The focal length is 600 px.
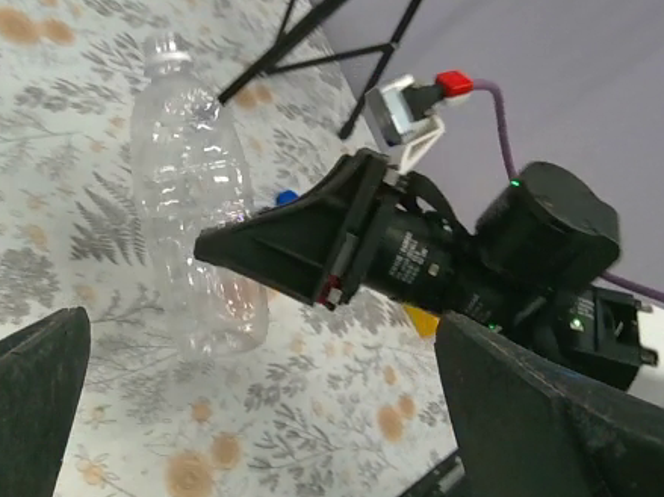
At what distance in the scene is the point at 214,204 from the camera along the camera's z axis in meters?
0.378

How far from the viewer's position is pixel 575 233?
33.6 centimetres

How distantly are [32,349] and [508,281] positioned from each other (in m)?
0.314

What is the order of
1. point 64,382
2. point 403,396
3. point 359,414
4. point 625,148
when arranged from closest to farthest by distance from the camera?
point 64,382
point 359,414
point 403,396
point 625,148

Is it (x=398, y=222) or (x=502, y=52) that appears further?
(x=502, y=52)

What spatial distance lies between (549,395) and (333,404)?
51.1 centimetres

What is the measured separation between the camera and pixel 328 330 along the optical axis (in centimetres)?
63.1

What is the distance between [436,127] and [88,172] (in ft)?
0.953

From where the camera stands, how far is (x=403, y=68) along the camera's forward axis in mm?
887

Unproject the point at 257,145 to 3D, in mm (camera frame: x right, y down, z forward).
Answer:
(-85, -117, 672)

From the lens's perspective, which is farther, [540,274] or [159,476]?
[159,476]

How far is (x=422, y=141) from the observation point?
39.1 centimetres

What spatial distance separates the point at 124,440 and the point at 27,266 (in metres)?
0.146

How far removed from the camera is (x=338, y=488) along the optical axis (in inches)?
21.56

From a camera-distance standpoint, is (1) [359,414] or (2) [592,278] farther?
(1) [359,414]

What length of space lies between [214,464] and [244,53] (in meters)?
0.493

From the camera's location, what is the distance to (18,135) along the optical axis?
0.453 m

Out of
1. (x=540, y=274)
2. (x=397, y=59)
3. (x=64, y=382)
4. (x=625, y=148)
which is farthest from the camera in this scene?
(x=397, y=59)

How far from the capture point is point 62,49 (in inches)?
20.51

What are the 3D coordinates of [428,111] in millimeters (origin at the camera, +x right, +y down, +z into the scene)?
(60, -87, 382)

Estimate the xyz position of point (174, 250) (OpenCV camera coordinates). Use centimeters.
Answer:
(-10.4, 0.1, 38.2)

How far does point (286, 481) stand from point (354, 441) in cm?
10.2

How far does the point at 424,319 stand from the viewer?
739mm
